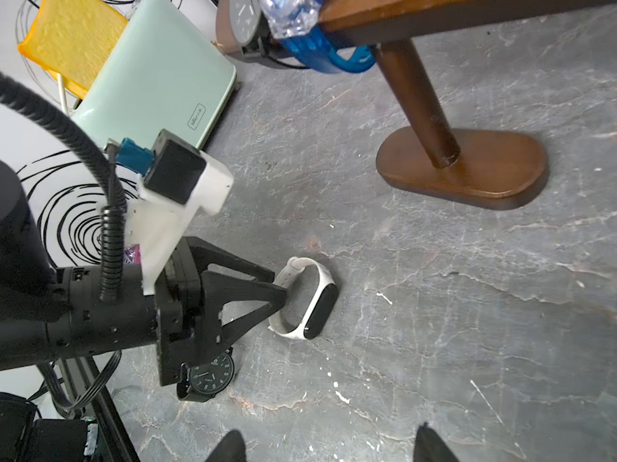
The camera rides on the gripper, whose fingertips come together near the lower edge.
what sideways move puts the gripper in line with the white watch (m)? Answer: Left 0.011 m
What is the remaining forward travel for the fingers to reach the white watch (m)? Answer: 0.147 m
